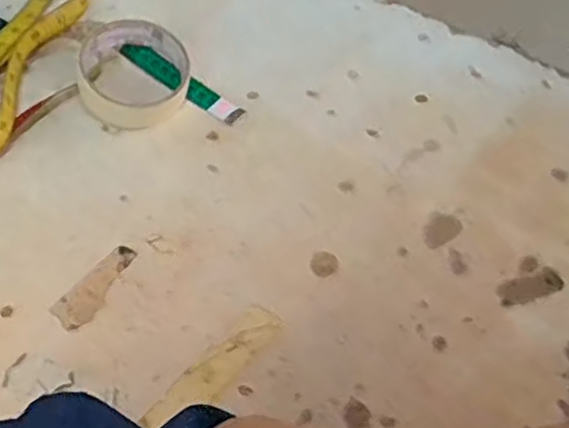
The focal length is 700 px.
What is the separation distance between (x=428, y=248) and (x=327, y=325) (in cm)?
9.0

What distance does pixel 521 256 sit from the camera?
18.47 inches

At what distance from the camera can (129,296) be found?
0.428 metres

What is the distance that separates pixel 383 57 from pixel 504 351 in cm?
26.1

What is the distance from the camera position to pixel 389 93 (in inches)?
21.87

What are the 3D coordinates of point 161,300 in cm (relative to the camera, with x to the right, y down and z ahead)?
(-7.6, 5.4, 42.9)

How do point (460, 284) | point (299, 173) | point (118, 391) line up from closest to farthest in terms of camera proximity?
point (118, 391), point (460, 284), point (299, 173)

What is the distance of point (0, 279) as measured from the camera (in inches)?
16.86

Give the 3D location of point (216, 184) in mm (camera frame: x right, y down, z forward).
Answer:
(-48, -20, 489)

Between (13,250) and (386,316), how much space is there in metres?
0.242

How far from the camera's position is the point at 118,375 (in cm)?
39.5

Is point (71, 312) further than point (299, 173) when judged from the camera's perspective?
No

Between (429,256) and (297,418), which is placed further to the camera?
(429,256)

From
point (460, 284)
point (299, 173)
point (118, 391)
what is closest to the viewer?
point (118, 391)

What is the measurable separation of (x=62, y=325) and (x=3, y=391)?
2.00 inches

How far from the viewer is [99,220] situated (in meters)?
0.466

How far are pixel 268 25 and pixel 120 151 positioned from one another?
18.7cm

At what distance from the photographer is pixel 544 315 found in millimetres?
443

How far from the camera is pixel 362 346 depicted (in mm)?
423

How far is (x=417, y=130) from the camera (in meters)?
0.534

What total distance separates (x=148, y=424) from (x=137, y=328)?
0.198ft

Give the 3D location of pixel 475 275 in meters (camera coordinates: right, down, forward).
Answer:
(0.118, 0.039, 0.457)

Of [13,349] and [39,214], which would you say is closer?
[13,349]
